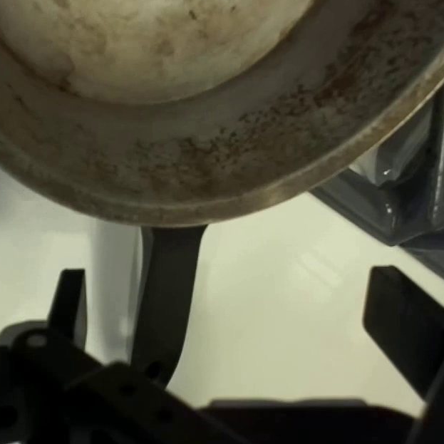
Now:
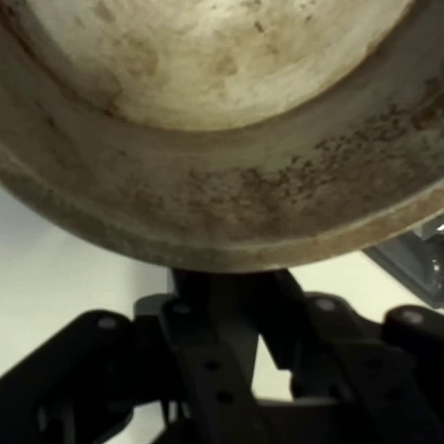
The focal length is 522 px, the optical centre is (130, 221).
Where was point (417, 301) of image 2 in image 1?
[374, 241]
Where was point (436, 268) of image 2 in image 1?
[389, 210]
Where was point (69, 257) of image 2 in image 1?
[63, 237]
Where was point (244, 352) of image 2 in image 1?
moved
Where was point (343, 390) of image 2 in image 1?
on the gripper
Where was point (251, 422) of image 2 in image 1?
on the gripper
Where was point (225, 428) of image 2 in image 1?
on the gripper
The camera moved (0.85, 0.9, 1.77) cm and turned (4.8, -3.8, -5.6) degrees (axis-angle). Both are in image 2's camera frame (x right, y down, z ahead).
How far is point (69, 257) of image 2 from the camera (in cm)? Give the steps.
Same point in image 1: (63, 237)
Lens distortion: small
Without the rotation = (63, 237) rotated by (-4.8, 3.8, 5.6) degrees = (94, 276)
Disparity in x = 94 - 69 = 25 px
Pixels from centre = 94 - 130 = -36 px
Depth = (focal length * move right - pixels from centre * move ahead) / disparity = (522 * 0.85 - (-36) * 1.77) / 25 = (443.7 - (-63.72)) / 25 = 507.42 / 25 = 20.3 cm
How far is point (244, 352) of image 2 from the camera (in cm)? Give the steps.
Same point in image 1: it moved, so can't triangulate
Depth by eye: about 13.8 cm
